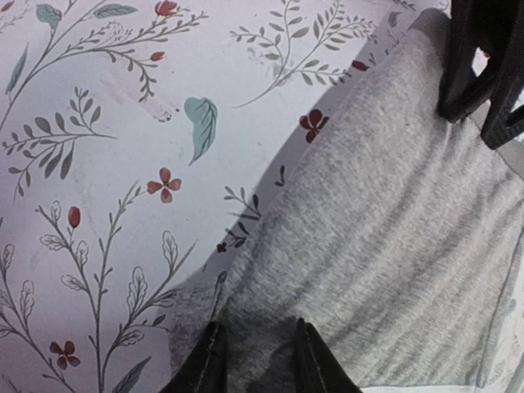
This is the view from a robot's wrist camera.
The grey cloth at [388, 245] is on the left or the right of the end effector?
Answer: Right.
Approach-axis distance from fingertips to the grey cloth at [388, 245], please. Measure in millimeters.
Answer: 30 millimeters.
